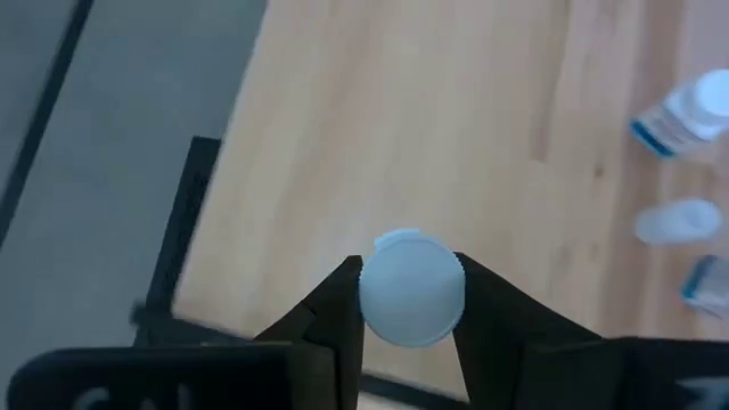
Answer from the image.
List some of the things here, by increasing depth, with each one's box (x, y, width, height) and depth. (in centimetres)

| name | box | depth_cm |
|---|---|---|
| white plastic vial | [634, 198, 89, 47] | 28.7 |
| white plastic vial | [630, 69, 99, 88] | 29.2 |

